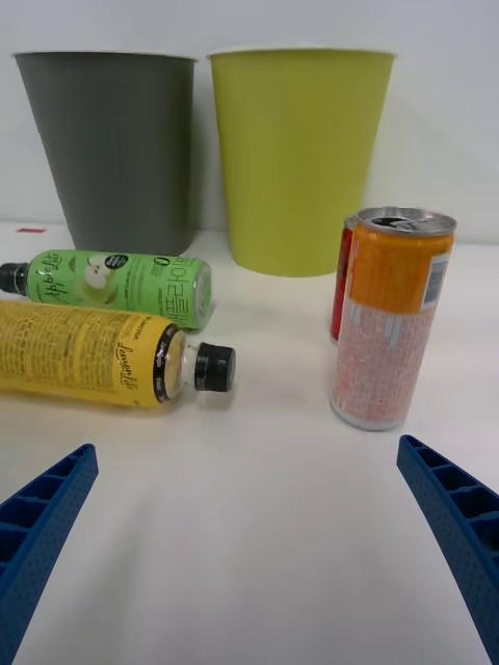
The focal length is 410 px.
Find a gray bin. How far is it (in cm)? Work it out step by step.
Location: (119, 149)
Edges: (46, 151), (189, 154)
Size in pixels = sqrt((189 - 46)**2 + (154 - 151)**2) = 143 px
Physical size ~ 16.5 cm
Depth = focal length * physical size / size in pixels = 410 * 16.5 / 143 = 47.3 cm
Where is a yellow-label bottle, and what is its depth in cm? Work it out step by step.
Location: (125, 358)
Edges: (110, 402), (119, 311)
Size in pixels = sqrt((119 - 110)**2 + (402 - 311)**2) = 91 px
Physical size ~ 6.0 cm
Depth = focal length * physical size / size in pixels = 410 * 6.0 / 91 = 27.0 cm
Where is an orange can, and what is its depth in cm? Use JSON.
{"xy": [395, 275], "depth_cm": 21.0}
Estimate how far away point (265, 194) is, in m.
0.45
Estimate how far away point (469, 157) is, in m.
0.55
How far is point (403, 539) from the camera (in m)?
0.20
